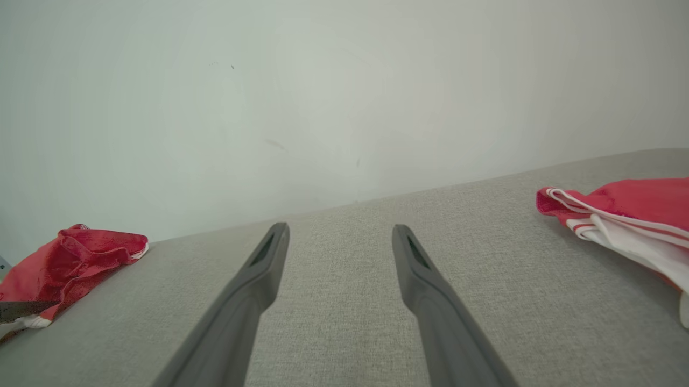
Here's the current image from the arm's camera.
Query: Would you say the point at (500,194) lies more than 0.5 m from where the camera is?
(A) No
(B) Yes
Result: A
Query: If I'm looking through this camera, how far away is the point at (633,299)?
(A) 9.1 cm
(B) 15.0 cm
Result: B
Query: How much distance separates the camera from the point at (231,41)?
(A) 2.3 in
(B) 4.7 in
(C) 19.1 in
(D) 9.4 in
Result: C
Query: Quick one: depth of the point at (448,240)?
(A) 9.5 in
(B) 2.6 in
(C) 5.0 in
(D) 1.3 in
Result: A
